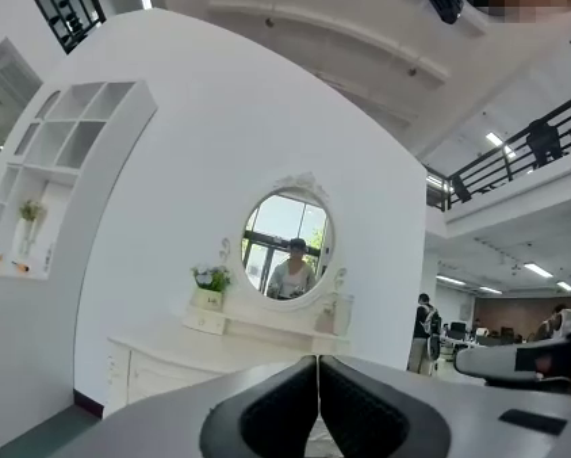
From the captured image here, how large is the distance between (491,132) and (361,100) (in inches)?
143.19

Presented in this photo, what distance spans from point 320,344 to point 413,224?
899 mm

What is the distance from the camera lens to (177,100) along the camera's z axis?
1216 millimetres

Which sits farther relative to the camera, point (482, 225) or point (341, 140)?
point (482, 225)

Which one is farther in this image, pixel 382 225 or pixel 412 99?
pixel 412 99

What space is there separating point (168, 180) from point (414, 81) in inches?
216.14

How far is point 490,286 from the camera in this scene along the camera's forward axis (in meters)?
4.455

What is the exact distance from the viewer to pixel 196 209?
1.001 m

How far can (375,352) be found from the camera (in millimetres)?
850

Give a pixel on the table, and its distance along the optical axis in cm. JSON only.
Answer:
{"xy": [194, 350], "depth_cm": 57.6}

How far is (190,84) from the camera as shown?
1.267 meters

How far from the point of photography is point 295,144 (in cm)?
113.8

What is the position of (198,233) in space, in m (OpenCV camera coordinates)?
(-0.418, 0.017, 0.965)

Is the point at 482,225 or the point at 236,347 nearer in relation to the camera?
the point at 236,347

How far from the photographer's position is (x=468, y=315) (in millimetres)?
4898

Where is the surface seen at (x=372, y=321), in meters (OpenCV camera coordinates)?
(0.433, 0.466, 0.896)

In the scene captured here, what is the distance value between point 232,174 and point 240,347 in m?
0.818

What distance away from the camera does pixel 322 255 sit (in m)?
0.991
